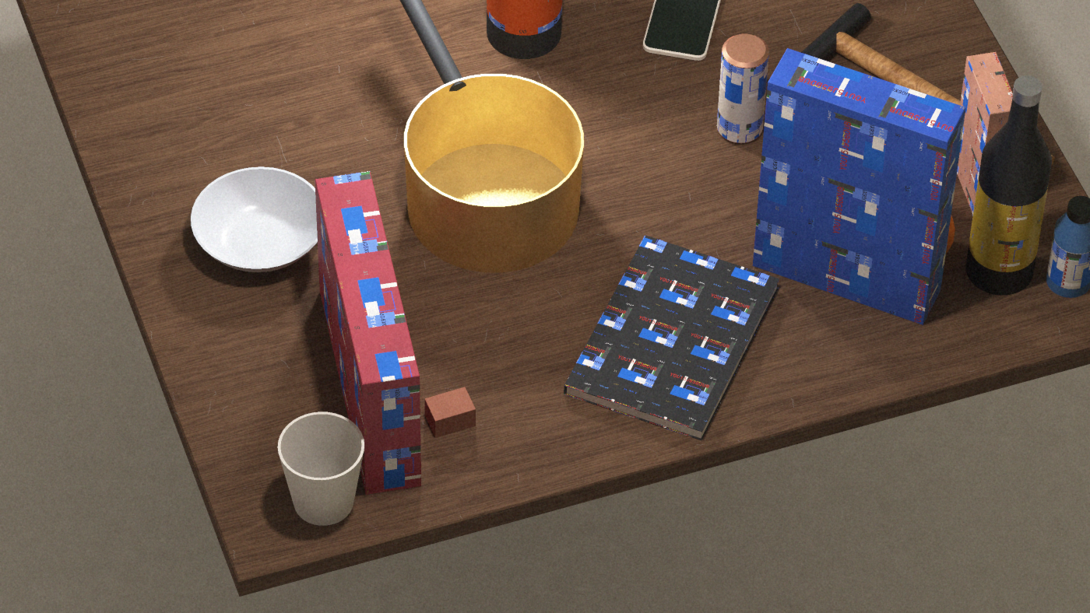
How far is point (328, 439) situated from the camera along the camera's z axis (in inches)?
168.72

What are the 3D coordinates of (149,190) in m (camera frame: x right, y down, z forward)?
(-0.449, -0.131, 4.588)

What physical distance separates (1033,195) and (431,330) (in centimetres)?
67.5

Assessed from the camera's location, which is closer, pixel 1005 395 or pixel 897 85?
pixel 897 85

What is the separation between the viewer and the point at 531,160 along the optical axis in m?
4.62

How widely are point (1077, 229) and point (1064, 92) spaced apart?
134.0 cm

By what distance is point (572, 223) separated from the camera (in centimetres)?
454.0

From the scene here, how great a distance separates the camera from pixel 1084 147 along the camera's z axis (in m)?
5.68

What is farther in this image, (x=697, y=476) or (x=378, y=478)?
(x=697, y=476)

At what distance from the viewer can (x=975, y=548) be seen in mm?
5223

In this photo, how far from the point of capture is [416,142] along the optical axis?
4.55 metres

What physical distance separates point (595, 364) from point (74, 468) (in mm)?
1110

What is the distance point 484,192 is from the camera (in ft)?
15.05

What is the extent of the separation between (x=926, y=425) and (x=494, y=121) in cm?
100.3

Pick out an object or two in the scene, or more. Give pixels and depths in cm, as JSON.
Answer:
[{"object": "book", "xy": [672, 338], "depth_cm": 444.0}]

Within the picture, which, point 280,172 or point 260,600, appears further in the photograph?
point 260,600

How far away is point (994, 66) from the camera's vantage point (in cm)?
448.9

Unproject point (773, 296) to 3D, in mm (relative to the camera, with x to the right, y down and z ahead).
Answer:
(254, -11, 4499)
